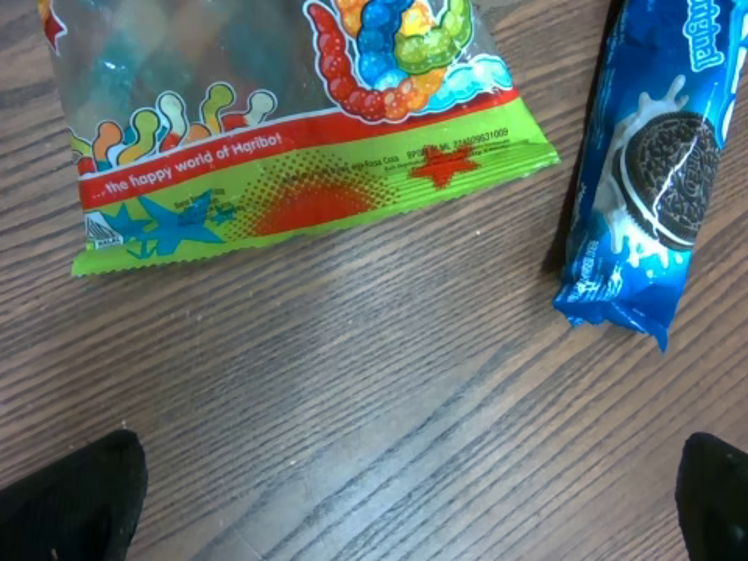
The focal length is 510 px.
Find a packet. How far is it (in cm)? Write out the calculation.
Position in the image: (677, 44)
Edges: (584, 142), (714, 176)
Apparent span = sqrt((714 - 584)^2 + (176 - 142)^2) = 134 px
Real span ≈ 4.8 cm
Depth = focal length * real span / apparent span = 510 * 4.8 / 134 = 18.3 cm
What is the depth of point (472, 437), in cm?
20.9
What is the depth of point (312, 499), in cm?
19.3
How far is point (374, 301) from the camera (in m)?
0.19
